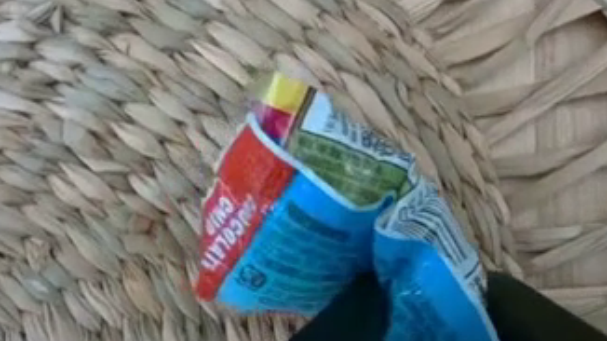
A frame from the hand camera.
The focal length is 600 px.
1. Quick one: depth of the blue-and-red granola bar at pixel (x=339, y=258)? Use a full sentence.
The estimated depth of the blue-and-red granola bar at pixel (x=339, y=258) from the camera is 0.097 m.
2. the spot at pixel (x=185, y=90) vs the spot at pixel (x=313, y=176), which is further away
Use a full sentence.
Of the spot at pixel (x=185, y=90) and the spot at pixel (x=313, y=176), the one with the larger depth is the spot at pixel (x=185, y=90).
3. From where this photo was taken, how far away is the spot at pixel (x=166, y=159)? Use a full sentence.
The spot at pixel (x=166, y=159) has a depth from the camera of 0.116 m.
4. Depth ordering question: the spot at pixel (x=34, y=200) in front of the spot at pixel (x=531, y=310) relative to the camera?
no
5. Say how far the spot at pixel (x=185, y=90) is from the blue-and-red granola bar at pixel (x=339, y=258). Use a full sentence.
The segment joining the spot at pixel (x=185, y=90) and the blue-and-red granola bar at pixel (x=339, y=258) has a length of 0.045 m.
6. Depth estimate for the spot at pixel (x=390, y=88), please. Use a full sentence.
From where the picture was taken, the spot at pixel (x=390, y=88) is about 0.116 m away.
